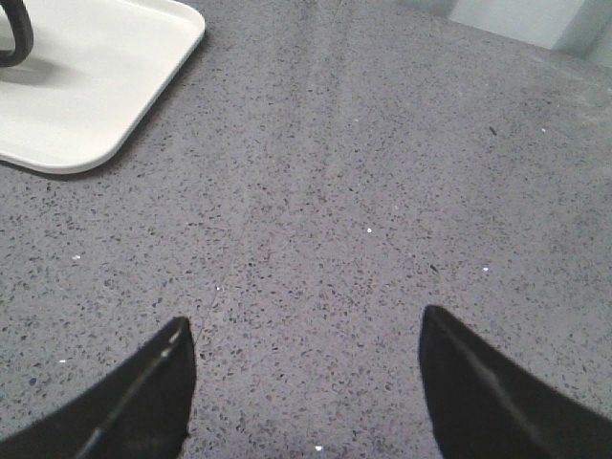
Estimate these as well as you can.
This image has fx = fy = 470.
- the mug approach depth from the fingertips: 23.6 cm.
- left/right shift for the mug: Left by 19.2 cm.
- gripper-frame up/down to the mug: Up by 6.4 cm.
